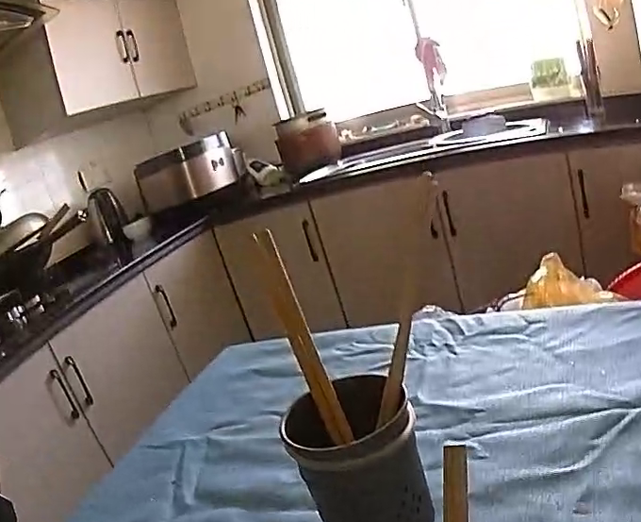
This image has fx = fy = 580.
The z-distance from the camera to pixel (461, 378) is 53.1 cm.
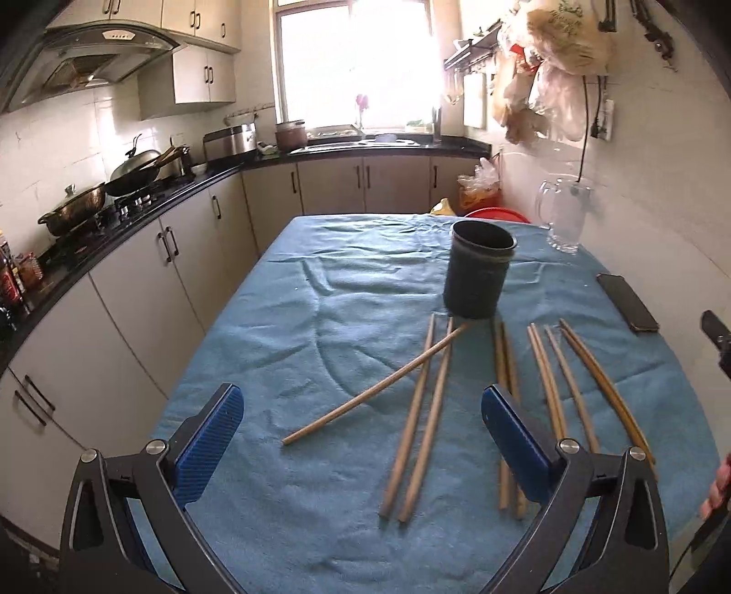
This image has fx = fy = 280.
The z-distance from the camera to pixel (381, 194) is 149.7 cm.
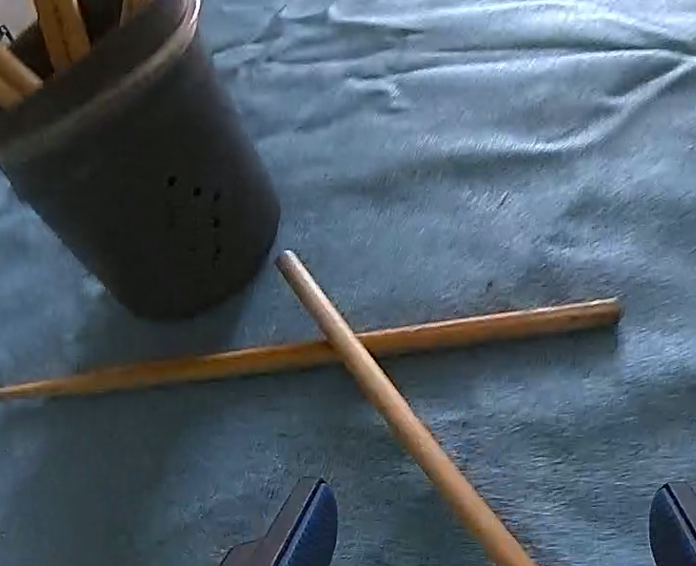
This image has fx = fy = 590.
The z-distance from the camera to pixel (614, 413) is 13.6 cm.
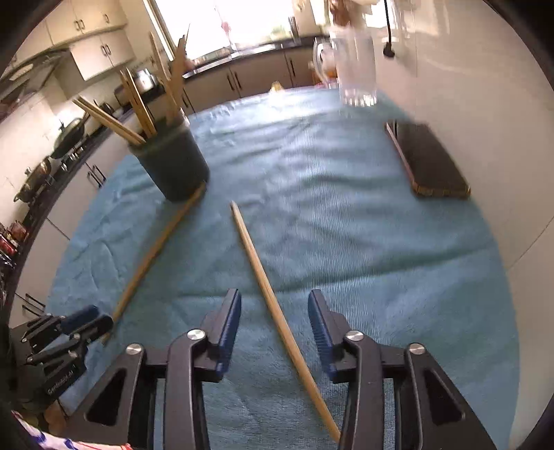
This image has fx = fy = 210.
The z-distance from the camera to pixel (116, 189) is 36.7 cm.
